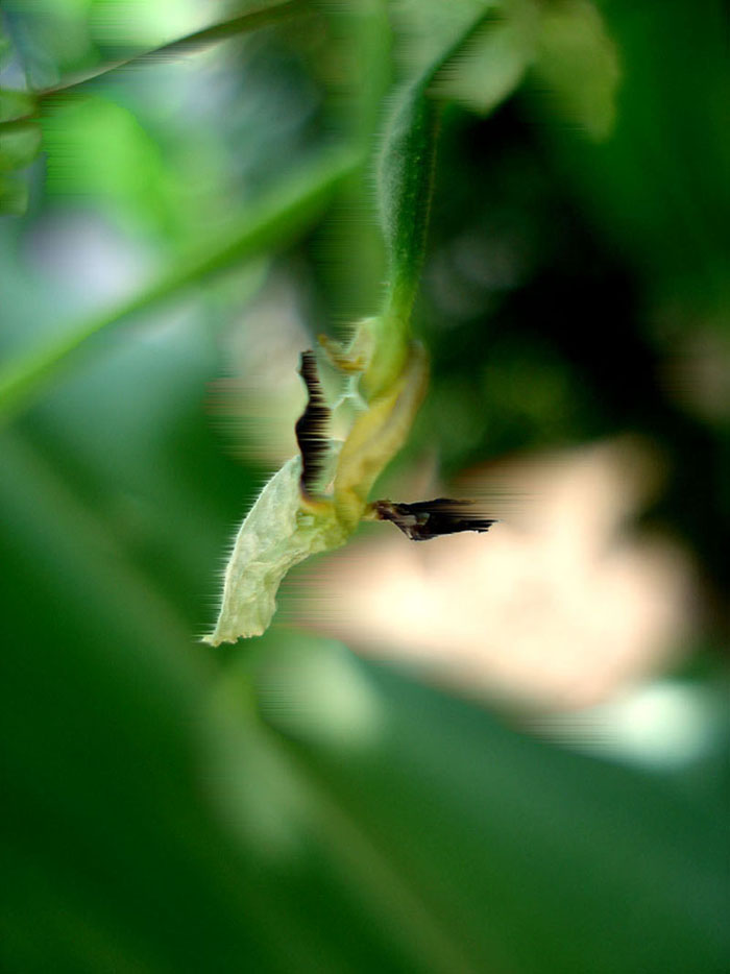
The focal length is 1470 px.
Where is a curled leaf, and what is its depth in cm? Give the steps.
Location: (270, 553)
Endpoints: (218, 644), (299, 457)
Span in pixels = √((299 − 218)² + (644 − 457)²) = 204 px
Physical span ≈ 1.4 cm
Depth = focal length × physical span ÷ span in pixels = 1470 × 1.4 ÷ 204 = 10.1 cm
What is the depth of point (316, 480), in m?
0.100
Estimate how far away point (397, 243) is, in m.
0.103
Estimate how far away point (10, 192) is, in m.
0.121
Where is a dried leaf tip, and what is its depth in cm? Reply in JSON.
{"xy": [312, 428], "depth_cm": 10.0}
